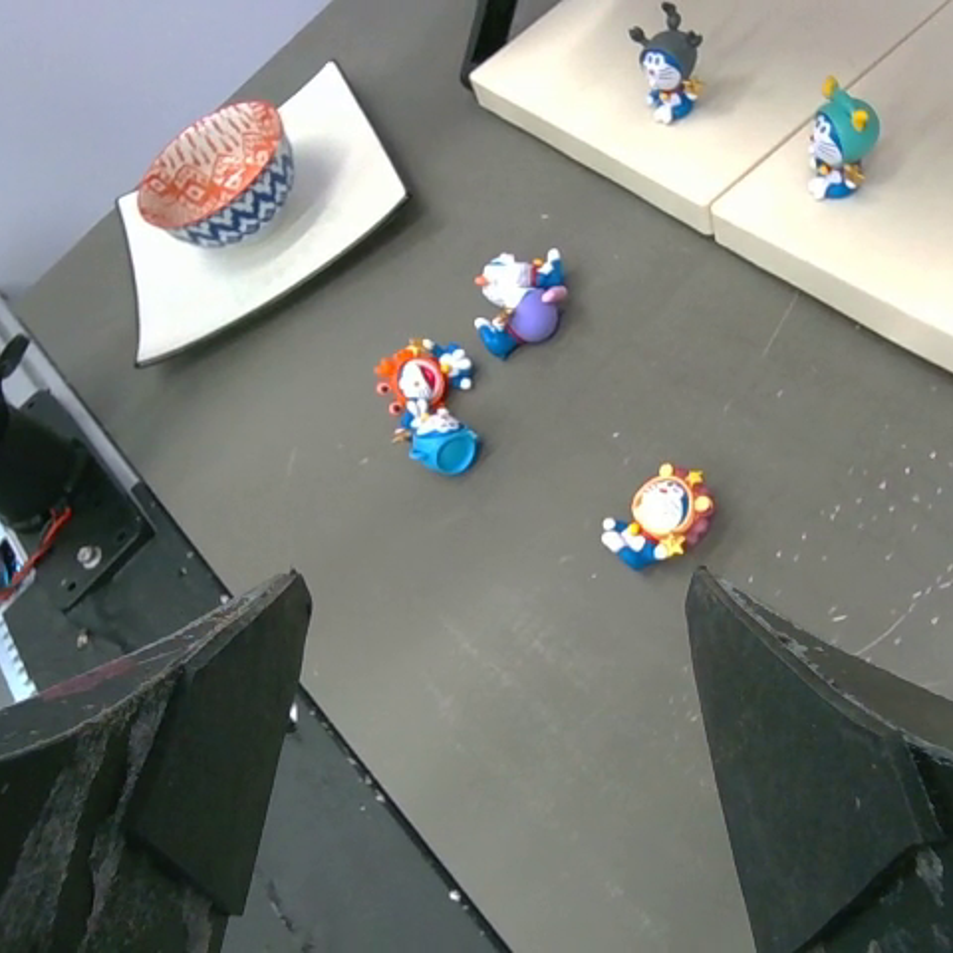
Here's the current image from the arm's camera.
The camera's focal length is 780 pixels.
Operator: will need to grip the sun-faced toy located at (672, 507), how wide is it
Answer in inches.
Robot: 1.3 inches
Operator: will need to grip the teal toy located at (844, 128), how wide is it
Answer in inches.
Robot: 1.0 inches
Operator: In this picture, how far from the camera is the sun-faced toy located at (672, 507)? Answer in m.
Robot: 0.322 meters
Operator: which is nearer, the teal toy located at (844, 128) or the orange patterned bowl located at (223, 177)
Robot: the teal toy
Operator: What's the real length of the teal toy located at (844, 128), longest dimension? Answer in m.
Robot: 0.045 meters
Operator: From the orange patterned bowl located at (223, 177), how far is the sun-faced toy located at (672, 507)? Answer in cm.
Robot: 44.1 centimeters
